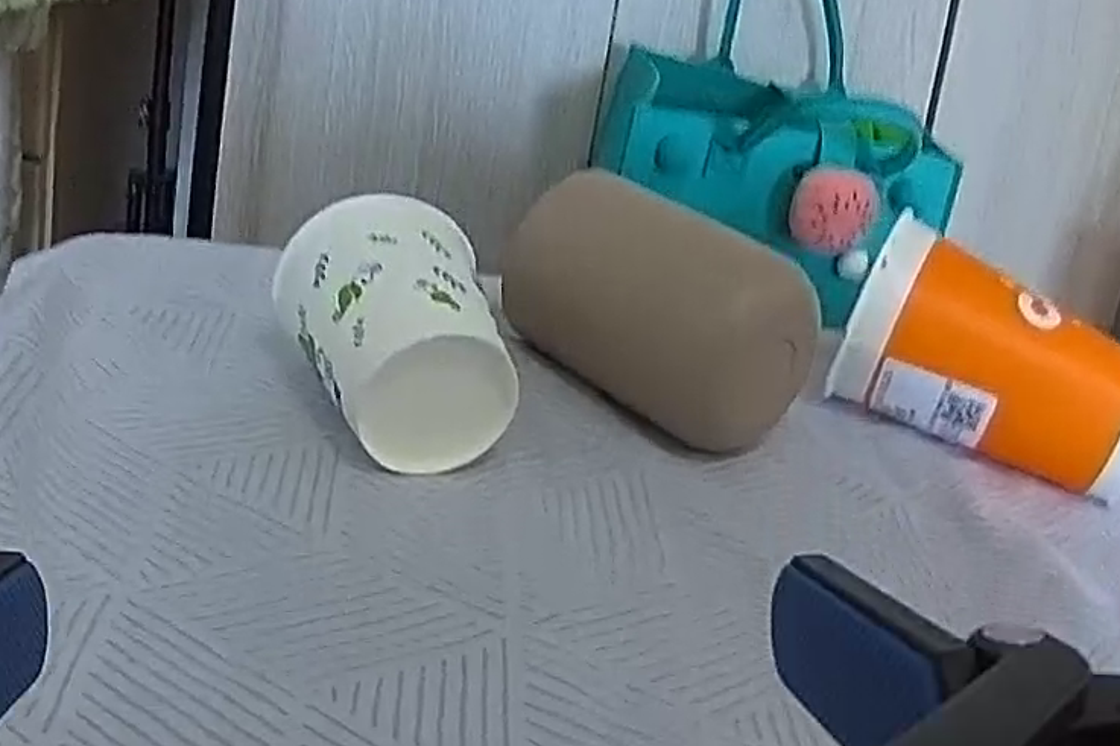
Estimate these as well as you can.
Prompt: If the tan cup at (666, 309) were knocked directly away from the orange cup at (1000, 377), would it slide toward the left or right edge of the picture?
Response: left

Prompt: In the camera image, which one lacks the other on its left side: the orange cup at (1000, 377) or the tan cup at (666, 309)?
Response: the tan cup

